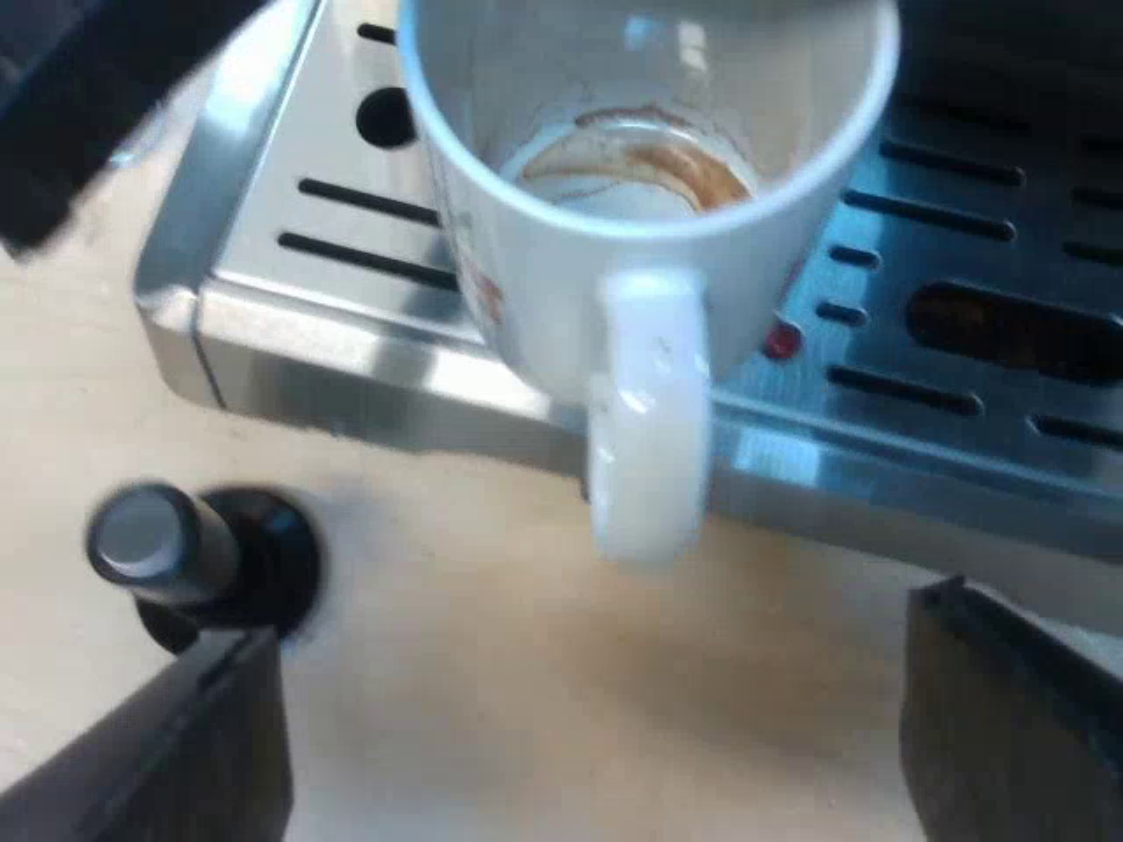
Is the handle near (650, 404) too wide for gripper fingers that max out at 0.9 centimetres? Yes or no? Yes
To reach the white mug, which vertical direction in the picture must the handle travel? Up
